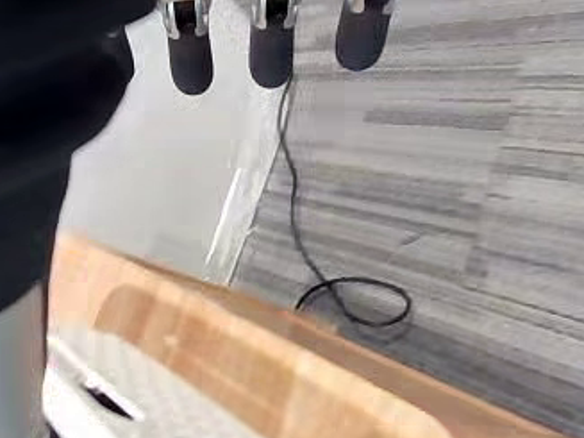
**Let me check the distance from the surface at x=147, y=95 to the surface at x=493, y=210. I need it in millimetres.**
My estimate is 510 millimetres.

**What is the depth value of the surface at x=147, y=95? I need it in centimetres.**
Depth: 86.0 centimetres.

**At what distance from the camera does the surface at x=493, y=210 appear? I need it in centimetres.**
About 75.0 centimetres.

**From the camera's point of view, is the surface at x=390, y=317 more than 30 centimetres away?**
Yes

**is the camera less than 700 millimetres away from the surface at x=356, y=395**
Yes

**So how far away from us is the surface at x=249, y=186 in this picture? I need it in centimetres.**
Its depth is about 100.9 centimetres.

